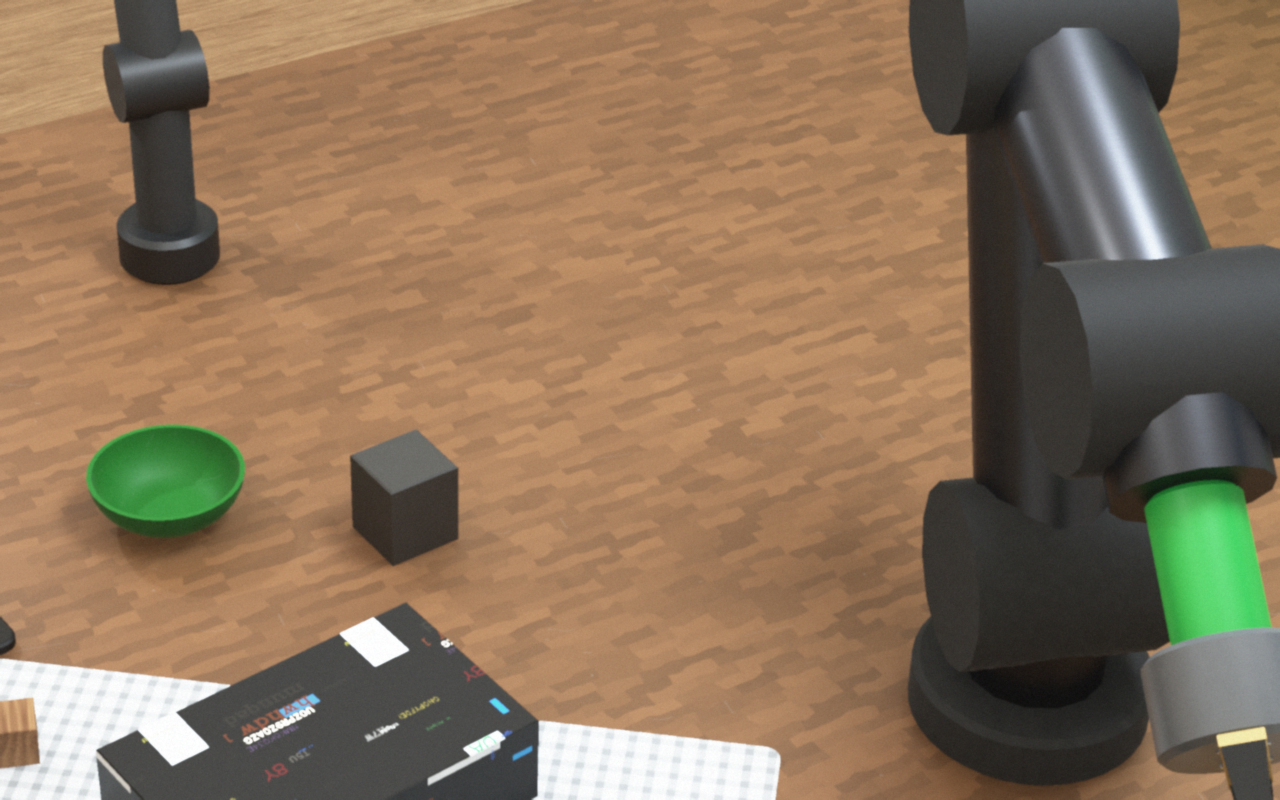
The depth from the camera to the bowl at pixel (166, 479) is 1.77 m.
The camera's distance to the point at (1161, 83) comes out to 1.47 m.
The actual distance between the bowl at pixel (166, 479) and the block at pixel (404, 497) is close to 0.17 m.
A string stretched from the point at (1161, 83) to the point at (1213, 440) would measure 0.23 m.
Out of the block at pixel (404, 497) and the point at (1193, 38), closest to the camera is the block at pixel (404, 497).
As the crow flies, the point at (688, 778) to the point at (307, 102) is 0.78 m.
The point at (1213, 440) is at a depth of 1.33 m.
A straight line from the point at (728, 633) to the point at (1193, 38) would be 0.85 m long.
